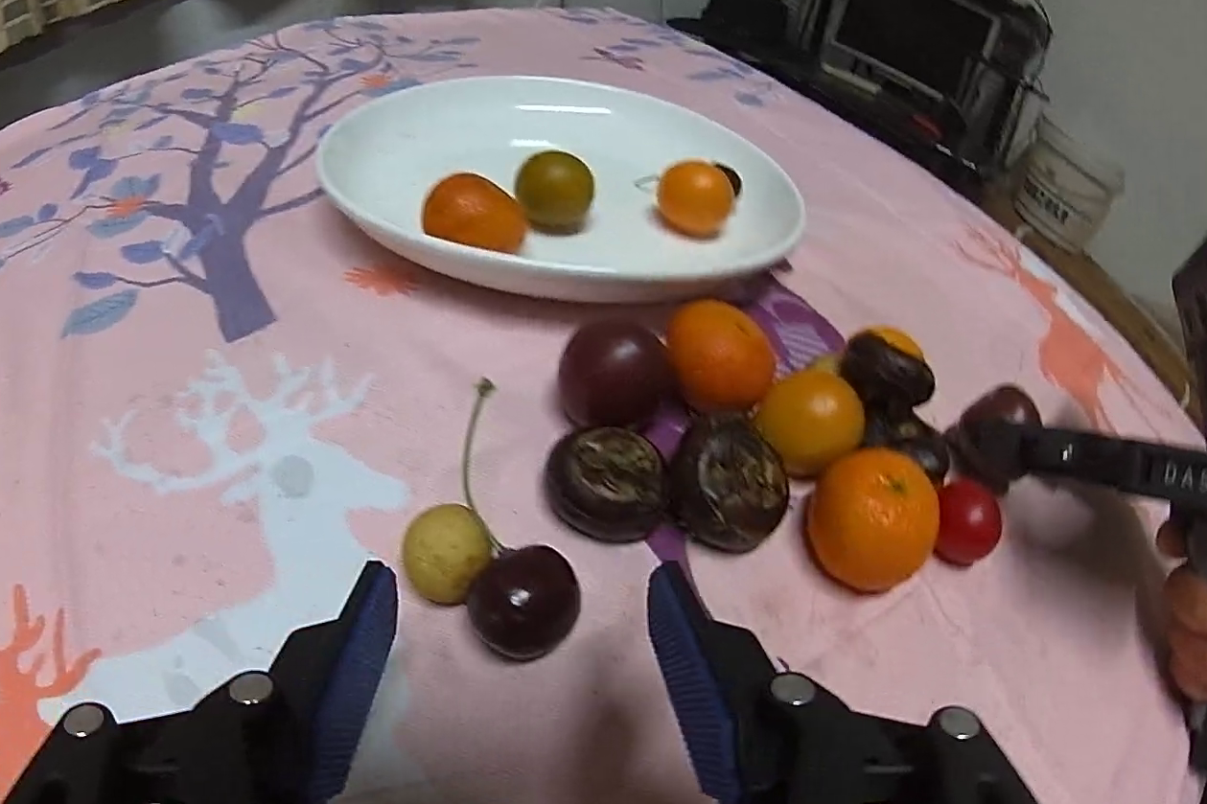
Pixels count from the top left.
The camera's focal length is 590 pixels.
Carrying the small yellow-green round fruit seen at (445,545) to the yellow fruit seen at (807,416) means a horizontal move to the right in the frame.
The side of the image the yellow fruit seen at (807,416) must move toward to reach the white plate seen at (382,156) is the left.
the yellow fruit seen at (807,416) is the destination; in depth from the camera, the white plate seen at (382,156) goes closer
Since the dark cherry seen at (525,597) won't move, the yellow fruit seen at (807,416) must go to the left in the image to meet it.
the small yellow-green round fruit seen at (445,545) is the destination; in depth from the camera, the white plate seen at (382,156) goes closer
Looking at the image, the yellow fruit seen at (807,416) is positioned relative to the dark cherry in this vertical direction: up.
In terms of distance from the viewer, the dark cherry is, compared with the white plate seen at (382,156), closer.
In image terms, the vertical direction the small yellow-green round fruit seen at (445,545) must move to reach the white plate seen at (382,156) is up.
